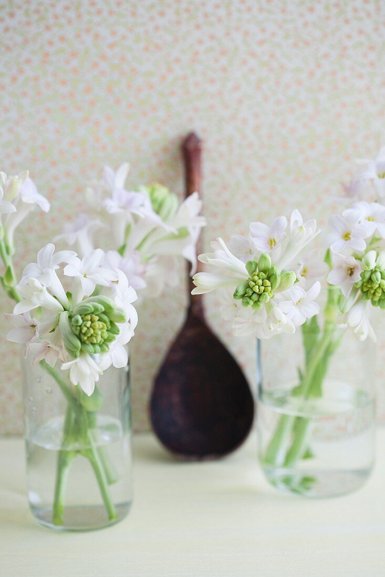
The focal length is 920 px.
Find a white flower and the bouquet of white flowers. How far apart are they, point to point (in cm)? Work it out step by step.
White flower: pixel (180, 227), depth ≈ 67.3 cm
Bouquet of white flowers: pixel (138, 230), depth ≈ 65.7 cm
Difference in the image plane ≈ 3.0 cm
Depth difference = 67.3 − 65.7 = 1.6 cm
Total distance = √(difference in the image plane² + depth difference²) = √(3.0² + 1.6²) = 3.4 cm
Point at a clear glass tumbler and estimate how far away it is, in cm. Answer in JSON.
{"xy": [316, 408], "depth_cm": 67.5}
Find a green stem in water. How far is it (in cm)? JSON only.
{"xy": [304, 392], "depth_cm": 67.2}
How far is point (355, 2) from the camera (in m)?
0.739
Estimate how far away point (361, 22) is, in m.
0.740
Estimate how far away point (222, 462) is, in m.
0.745
